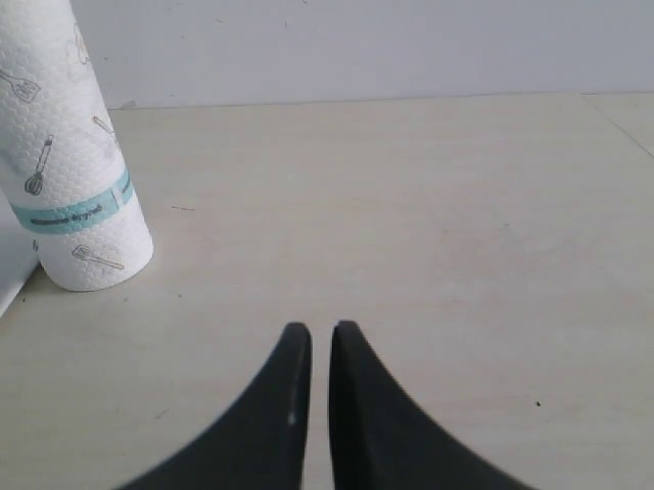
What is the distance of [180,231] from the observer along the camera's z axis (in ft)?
1.45

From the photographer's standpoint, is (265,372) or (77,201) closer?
(265,372)

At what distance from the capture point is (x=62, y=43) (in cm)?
29.8

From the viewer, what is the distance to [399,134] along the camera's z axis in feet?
1.92

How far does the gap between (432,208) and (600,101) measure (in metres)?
0.34

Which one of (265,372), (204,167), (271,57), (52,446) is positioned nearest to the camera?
(265,372)

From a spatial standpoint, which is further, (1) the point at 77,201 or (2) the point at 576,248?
(2) the point at 576,248

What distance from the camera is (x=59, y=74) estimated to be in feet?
0.99

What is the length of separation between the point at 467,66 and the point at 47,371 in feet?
1.84

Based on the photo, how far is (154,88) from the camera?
66.0 centimetres

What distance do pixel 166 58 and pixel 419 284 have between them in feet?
1.49

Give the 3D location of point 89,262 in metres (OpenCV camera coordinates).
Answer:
(-0.171, 0.029, 0.368)

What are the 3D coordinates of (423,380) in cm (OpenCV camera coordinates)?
(6.0, 9.5, 30.7)

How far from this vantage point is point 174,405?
29.9 centimetres

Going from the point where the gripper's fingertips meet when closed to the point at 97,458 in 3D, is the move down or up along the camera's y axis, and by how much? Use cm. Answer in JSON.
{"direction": "down", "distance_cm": 9.5}

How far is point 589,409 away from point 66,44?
0.37 m

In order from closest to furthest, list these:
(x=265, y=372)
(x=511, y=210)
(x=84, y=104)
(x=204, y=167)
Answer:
(x=265, y=372)
(x=84, y=104)
(x=511, y=210)
(x=204, y=167)

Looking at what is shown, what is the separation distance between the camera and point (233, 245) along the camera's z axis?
424 mm

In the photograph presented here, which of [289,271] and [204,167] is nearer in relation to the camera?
[289,271]

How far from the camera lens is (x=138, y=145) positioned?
588mm

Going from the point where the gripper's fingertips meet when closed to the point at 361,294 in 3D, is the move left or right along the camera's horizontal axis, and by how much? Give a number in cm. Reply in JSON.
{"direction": "right", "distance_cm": 2.7}

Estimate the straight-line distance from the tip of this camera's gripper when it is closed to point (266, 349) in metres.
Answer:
0.22

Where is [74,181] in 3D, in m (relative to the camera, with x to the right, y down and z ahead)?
(-0.165, -0.028, 0.334)

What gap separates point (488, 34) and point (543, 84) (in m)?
0.10

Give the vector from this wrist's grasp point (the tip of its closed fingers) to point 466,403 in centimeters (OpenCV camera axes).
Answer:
(8.2, 7.2, 17.3)

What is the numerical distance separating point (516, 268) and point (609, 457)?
0.490 ft

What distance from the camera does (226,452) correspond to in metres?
0.07
